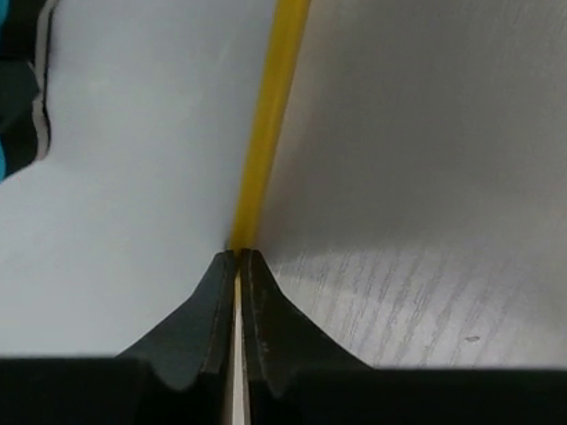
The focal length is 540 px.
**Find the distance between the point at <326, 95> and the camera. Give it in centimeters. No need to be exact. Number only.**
12

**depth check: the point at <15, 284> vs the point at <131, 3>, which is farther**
point at <15, 284>

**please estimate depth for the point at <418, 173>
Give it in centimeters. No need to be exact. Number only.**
12

